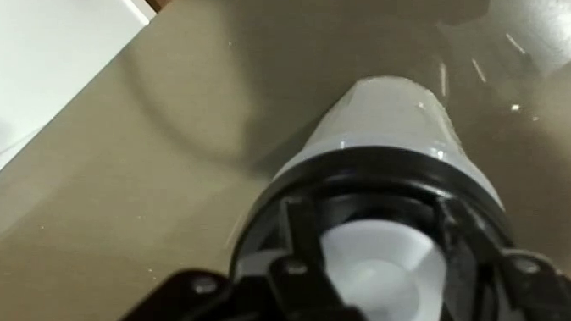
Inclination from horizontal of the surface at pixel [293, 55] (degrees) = 0
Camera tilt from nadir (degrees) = 23
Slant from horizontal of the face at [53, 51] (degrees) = 87
